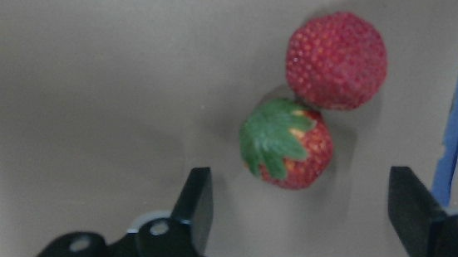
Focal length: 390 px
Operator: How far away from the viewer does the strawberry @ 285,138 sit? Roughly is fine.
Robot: That's 12cm.
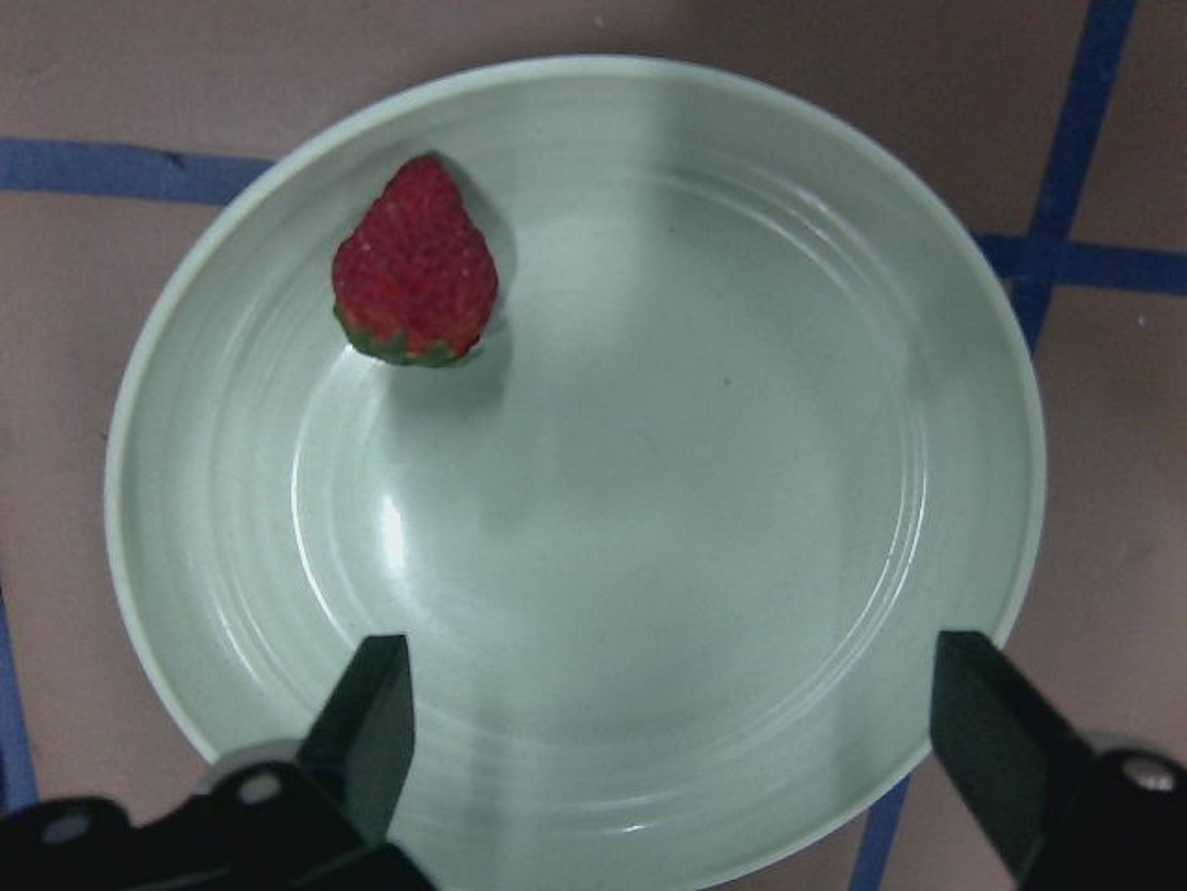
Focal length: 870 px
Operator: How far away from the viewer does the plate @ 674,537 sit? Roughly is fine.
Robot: That's 20cm.
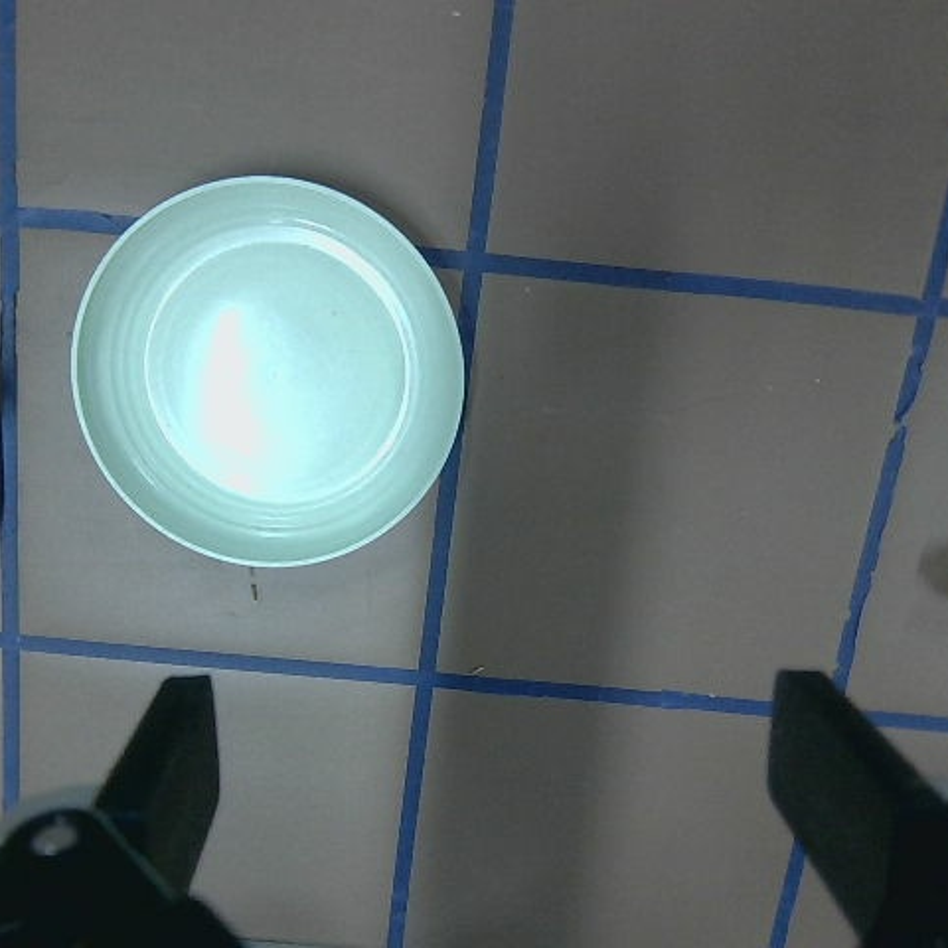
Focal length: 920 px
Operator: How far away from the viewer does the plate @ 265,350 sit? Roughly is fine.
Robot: That's 47cm.
